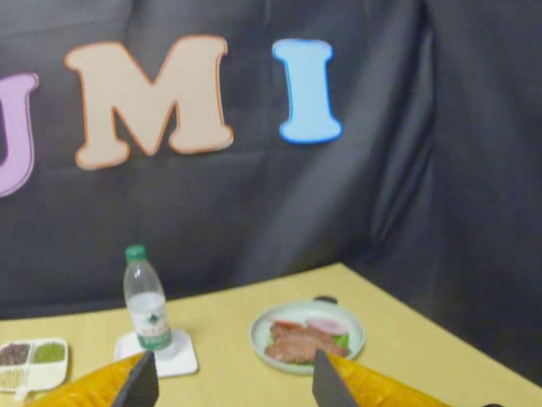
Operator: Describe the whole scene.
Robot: A yellow tabletop holds a clear bottle with a green cap on a white square base, a round plate of food, and a white divided dish with small grains or spices. Behind it hangs a dark cloth with large colourful letters on it. Two gripper fingers with orange-yellow and dark parts reach in from the bottom edge.
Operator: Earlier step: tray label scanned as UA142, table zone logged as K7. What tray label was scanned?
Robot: UA142
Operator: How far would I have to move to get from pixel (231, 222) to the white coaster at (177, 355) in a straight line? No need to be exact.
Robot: 383 mm
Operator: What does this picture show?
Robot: A robot gripper faces a yellow table with a bottle, a plate of food and a divided dish, in front of a dark backdrop with big letters.
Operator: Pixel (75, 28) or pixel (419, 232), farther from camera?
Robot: Pixel (419, 232)
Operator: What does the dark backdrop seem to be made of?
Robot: Fabric
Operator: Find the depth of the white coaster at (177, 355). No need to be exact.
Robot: 482 mm
